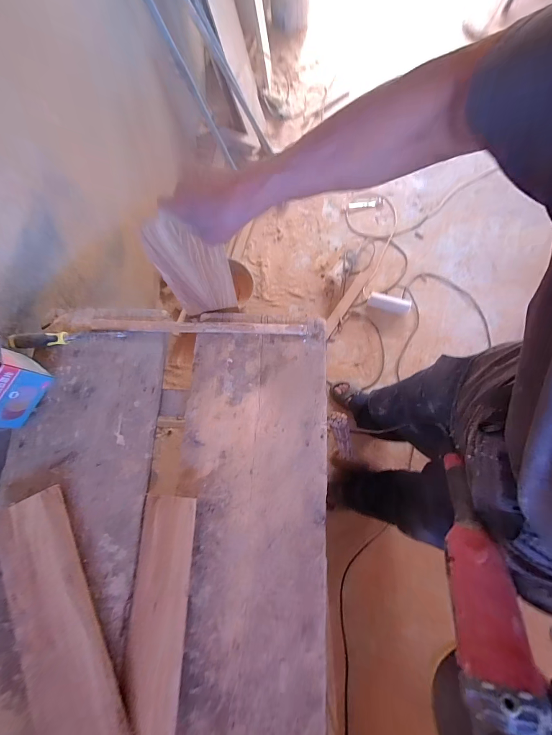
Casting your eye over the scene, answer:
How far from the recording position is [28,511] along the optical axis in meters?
0.550

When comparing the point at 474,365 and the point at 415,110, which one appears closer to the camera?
the point at 415,110

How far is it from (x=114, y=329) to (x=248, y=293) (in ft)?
2.902

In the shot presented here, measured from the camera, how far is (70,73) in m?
1.122

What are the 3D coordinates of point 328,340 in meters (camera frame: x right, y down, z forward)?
(0.248, -0.129, 1.395)

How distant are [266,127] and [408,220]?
1.023m

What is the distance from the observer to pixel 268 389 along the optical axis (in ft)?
2.097

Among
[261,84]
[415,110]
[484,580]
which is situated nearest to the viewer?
[415,110]

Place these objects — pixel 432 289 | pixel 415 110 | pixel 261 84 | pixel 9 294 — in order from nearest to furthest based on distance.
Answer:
pixel 415 110 → pixel 9 294 → pixel 432 289 → pixel 261 84

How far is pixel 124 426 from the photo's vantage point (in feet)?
2.039

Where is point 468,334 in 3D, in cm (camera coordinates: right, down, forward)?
(90.3, -15.3, 138.3)

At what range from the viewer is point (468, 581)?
0.405 m

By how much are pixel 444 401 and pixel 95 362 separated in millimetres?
742

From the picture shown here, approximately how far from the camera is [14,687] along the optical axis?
49.7cm

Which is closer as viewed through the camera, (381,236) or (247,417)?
(247,417)

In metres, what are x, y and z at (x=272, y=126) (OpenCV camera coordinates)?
(-0.020, -1.439, 1.777)

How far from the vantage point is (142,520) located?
1.887 ft

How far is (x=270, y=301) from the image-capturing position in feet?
4.859

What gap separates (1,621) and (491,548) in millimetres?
830

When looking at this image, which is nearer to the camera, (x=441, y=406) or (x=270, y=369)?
(x=441, y=406)

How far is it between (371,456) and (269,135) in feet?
6.462

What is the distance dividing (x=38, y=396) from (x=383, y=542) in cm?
129.6

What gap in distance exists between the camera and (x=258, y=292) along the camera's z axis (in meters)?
1.488
